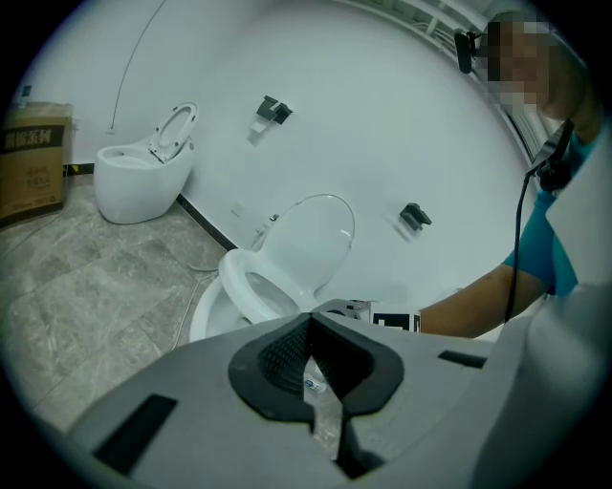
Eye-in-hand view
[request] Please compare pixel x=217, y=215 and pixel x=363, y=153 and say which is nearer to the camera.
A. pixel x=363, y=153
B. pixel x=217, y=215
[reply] A.
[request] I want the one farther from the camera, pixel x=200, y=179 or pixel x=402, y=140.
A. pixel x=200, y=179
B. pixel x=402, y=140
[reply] A.
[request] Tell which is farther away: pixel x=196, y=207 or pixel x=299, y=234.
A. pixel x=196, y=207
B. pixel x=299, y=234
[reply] A.
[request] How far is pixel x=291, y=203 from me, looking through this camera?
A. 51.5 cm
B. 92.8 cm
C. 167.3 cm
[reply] B.
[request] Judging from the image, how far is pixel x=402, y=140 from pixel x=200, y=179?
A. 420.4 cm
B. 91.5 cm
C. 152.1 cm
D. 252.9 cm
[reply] C.
